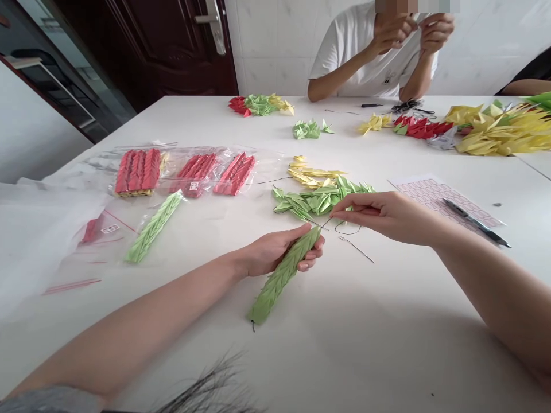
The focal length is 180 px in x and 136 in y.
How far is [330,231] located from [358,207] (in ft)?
0.39

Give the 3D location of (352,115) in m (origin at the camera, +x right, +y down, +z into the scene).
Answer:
(0.288, -0.452, 0.691)

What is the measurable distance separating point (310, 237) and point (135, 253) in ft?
0.97

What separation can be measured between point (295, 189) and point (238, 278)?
0.845 feet

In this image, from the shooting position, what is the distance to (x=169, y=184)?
39.9 centimetres

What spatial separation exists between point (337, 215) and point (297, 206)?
12.6 cm

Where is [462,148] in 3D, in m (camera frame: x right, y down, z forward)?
(0.535, -0.221, 0.532)

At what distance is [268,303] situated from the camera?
9.46 inches

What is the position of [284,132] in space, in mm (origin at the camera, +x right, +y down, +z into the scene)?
(30, -330, 616)

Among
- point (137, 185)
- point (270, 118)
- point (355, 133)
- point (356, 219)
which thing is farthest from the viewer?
point (270, 118)

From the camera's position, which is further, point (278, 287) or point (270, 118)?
point (270, 118)

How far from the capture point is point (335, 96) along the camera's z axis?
0.86 metres

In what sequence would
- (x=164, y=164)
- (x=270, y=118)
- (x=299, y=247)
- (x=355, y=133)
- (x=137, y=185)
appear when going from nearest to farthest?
1. (x=299, y=247)
2. (x=137, y=185)
3. (x=164, y=164)
4. (x=355, y=133)
5. (x=270, y=118)

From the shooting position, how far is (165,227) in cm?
34.5

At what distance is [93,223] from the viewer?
0.35 metres

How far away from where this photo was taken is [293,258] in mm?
246

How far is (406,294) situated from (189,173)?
50.0 centimetres

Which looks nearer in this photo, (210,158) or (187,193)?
(187,193)

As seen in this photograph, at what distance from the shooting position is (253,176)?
0.44 meters

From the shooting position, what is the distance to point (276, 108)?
2.430 ft

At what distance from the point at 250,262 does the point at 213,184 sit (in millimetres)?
264

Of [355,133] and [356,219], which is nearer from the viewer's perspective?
[356,219]

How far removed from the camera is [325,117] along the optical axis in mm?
682
